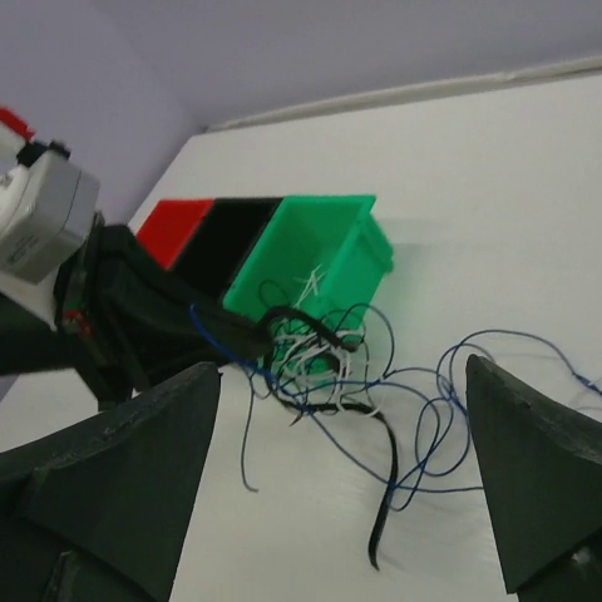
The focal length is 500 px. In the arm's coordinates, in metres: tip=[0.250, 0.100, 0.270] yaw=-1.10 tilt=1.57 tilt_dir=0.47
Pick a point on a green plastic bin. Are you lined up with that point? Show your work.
Green plastic bin: at (324, 238)
Going straight down, the gripper lands at: (522, 555)
Offset right in the image ~ -0.143 m
Offset up in the image ~ 0.339 m
Image right, in the arm's axes = (cos(yaw), sin(yaw)) = (cos(-1.10), sin(-1.10)) = (0.454, -0.891)
Image up, in the arm's axes = (-sin(yaw), cos(yaw)) = (0.891, 0.454)
Move = offset right * image right + offset up * image up = -0.143 * (0.454, -0.891) + 0.339 * (0.891, 0.454) = (0.237, 0.281) m
Goal = tip + move = (0.250, 0.100) + (0.237, 0.281) = (0.487, 0.381) m
Length of the move = sqrt(0.237**2 + 0.281**2) = 0.368 m
Lined up (within 0.02 m)? 0.368 >= 0.02, so no
